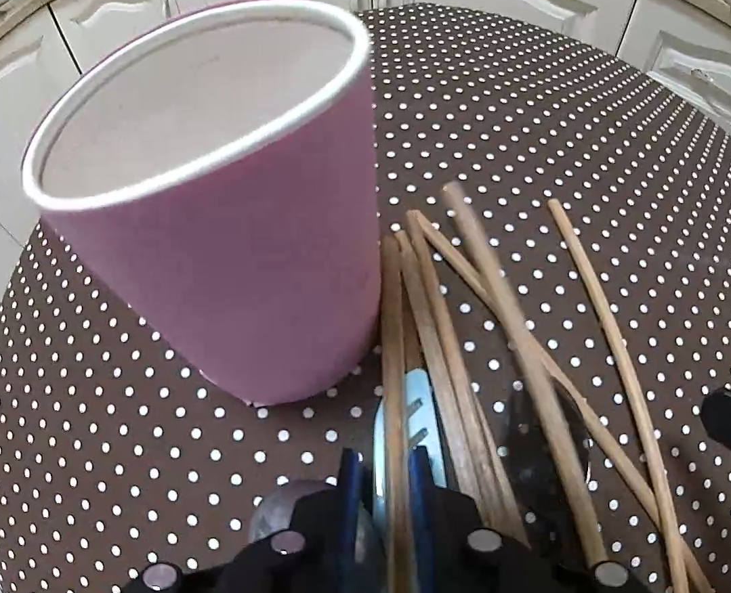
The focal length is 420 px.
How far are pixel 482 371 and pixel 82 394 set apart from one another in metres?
0.154

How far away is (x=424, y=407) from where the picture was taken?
0.125 meters

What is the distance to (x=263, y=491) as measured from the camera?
0.118 meters

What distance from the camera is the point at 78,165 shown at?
8.4cm

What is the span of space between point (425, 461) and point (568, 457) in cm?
4.8

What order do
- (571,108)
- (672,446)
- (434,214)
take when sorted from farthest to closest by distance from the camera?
(571,108), (434,214), (672,446)

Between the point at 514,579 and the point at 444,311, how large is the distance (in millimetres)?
95

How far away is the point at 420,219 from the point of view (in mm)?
166

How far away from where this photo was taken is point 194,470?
0.398ft

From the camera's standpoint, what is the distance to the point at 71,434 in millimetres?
128

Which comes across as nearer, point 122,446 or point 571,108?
point 122,446

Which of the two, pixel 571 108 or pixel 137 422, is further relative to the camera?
pixel 571 108

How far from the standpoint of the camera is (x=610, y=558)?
9.9 centimetres

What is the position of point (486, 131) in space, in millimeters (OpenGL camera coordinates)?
(61, 88, -200)

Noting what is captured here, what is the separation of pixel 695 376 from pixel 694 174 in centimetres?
14.5

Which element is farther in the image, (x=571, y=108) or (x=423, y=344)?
(x=571, y=108)

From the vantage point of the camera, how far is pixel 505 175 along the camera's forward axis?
0.183m

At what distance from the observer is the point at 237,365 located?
0.346 ft

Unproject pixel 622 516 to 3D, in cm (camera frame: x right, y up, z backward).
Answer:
(8.7, -7.1, -10.6)

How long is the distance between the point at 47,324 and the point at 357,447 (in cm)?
15.4

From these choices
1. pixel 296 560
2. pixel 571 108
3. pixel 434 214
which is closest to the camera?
pixel 296 560

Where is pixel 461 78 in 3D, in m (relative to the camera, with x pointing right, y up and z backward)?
(0.057, 0.137, -0.229)

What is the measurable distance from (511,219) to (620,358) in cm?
7.3
